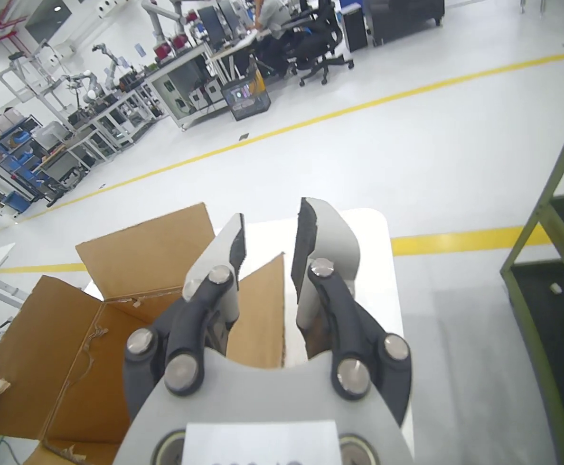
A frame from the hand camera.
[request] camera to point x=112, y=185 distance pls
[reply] Approximately 3127 millimeters
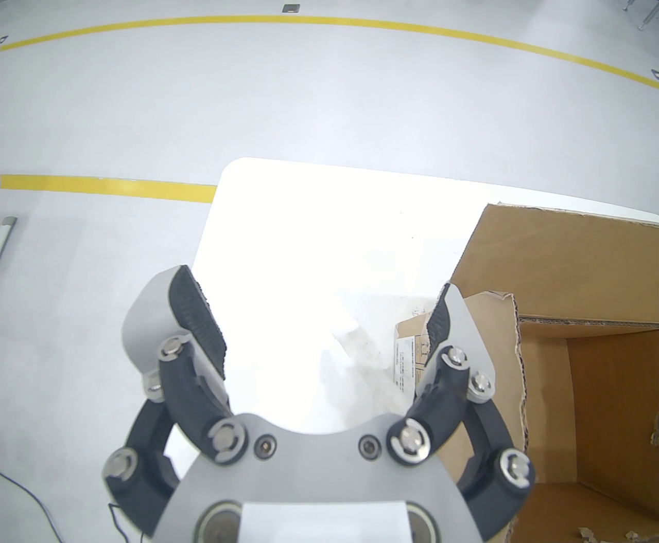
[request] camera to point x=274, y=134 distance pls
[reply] Approximately 1296 millimeters
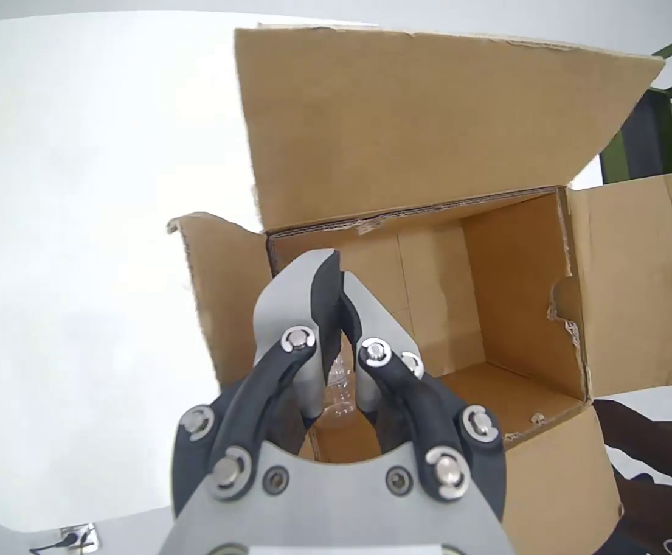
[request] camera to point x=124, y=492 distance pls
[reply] Approximately 322 millimeters
